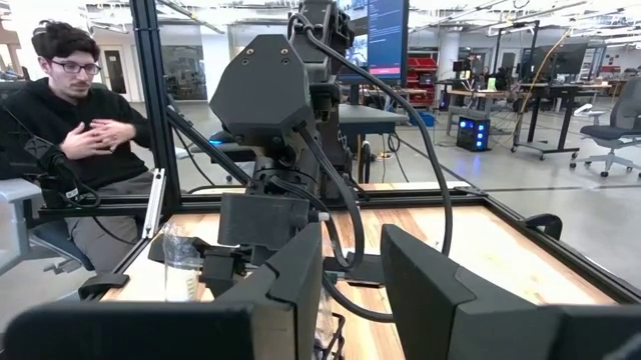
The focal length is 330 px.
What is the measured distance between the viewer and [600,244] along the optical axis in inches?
90.80

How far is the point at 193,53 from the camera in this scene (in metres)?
4.588

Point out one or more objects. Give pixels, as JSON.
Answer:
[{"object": "person", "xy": [81, 130]}]

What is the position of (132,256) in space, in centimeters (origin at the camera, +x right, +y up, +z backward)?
(-32.6, -13.1, -56.0)

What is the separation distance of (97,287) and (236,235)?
0.401 m

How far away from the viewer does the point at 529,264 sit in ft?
1.783

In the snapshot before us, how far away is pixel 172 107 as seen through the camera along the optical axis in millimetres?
666

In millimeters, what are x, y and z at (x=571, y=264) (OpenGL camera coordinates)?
(414, -138, -533)

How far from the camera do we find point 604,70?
4590 millimetres

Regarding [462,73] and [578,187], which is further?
[462,73]

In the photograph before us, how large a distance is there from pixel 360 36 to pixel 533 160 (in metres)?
4.265

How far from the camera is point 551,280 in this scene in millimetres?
502

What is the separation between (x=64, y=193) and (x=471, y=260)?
84.1 cm

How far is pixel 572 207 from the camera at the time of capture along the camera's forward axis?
2924mm

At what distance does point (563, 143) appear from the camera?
434.3cm

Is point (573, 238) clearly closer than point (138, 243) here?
No

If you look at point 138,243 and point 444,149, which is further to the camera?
point 444,149

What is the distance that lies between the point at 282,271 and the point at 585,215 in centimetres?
354.0
